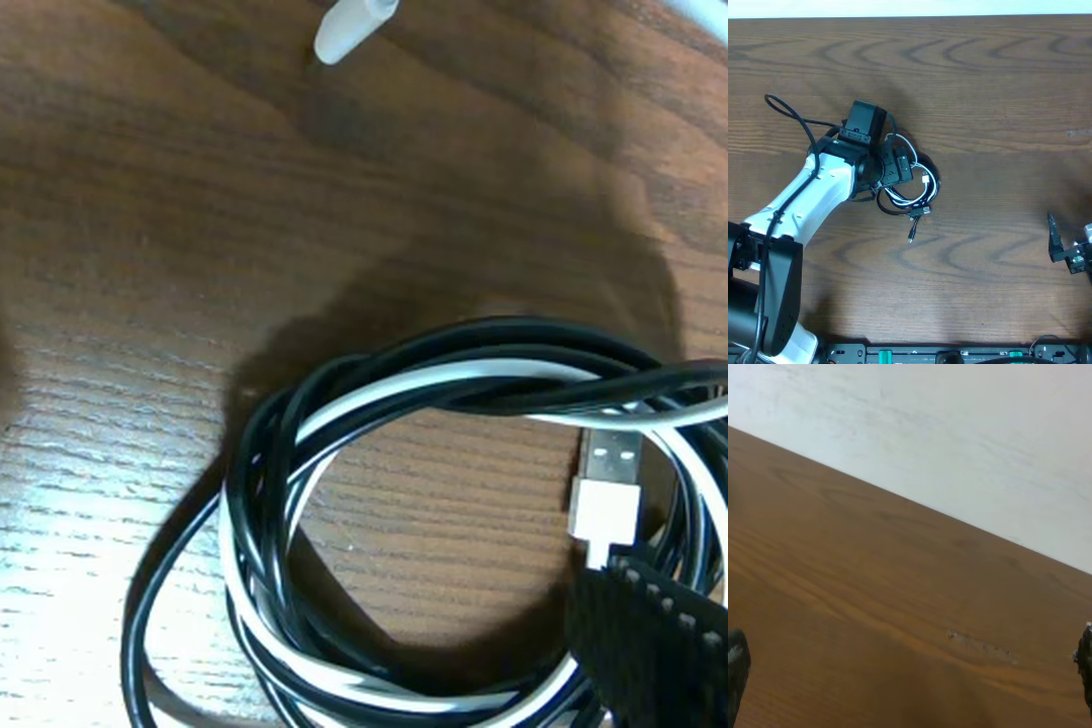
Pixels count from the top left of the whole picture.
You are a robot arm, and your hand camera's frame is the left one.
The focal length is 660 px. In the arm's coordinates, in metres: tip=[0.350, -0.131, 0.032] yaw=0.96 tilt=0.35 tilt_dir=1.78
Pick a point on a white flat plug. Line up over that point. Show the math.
White flat plug: pixel (609, 496)
Going straight down, the gripper lands at: (237, 520)
Gap right in the picture: about 0.085 m
Gap up in the picture: about -0.004 m
Picture right, in the arm's axes = (cos(yaw), sin(yaw)) = (cos(0.96), sin(0.96)) = (0.574, 0.819)
Picture up, in the arm's axes = (-sin(yaw), cos(yaw)) = (-0.819, 0.574)
Move = gap right * picture right + gap up * picture up = 0.085 * (0.574, 0.819) + (-0.004) * (-0.819, 0.574) = (0.052, 0.067) m
Target = tip + move = (0.350, -0.131) + (0.052, 0.067) = (0.402, -0.064) m
Distance to move = sqrt(0.052^2 + 0.067^2) = 0.085 m
Lined up before moving (within 0.02 m)? 0.085 >= 0.02, so no
